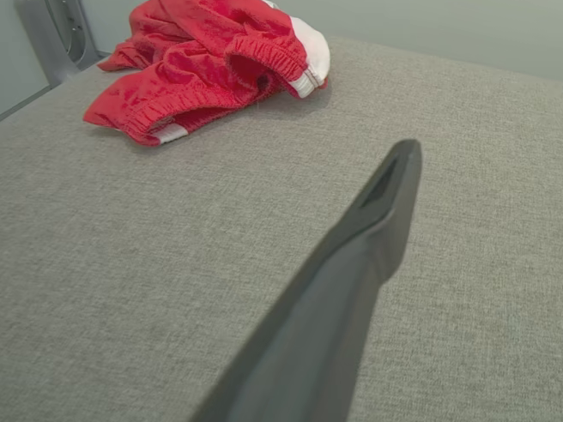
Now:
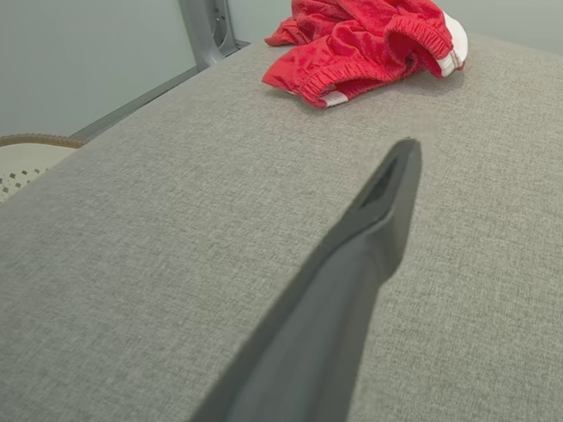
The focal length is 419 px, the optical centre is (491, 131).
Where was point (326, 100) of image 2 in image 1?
[159, 137]
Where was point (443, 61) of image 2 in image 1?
[297, 82]
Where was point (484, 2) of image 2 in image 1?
[376, 0]
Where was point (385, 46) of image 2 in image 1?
[229, 70]
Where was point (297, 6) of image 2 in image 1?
[134, 24]
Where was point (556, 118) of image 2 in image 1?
[428, 134]
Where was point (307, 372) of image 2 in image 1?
on the gripper
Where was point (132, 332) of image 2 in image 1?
out of view
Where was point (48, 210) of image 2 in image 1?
out of view
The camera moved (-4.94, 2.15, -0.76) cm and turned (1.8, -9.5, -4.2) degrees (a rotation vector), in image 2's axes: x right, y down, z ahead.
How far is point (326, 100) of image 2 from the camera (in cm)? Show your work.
Match in image 1: (159, 137)
Lens distortion: too large to triangulate
Estimated depth ≈ 31.8 cm
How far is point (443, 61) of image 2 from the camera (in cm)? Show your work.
Match in image 1: (297, 82)
Lens distortion: small
Corrected for the turn = (297, 82) rotated by (-1.8, 9.5, 4.2) degrees = (380, 87)
Disparity in x = 380 - 443 = -63 px
Pixels from centre = 380 - 491 = -111 px
Depth = (focal length · move right - pixels from centre · move ahead) / disparity = (419 · (-4.94) - (-111) · (-0.76)) / (-63) = (-2069.86 - 84.36) / (-63) = -2154.22 / (-63) = 34.2 cm
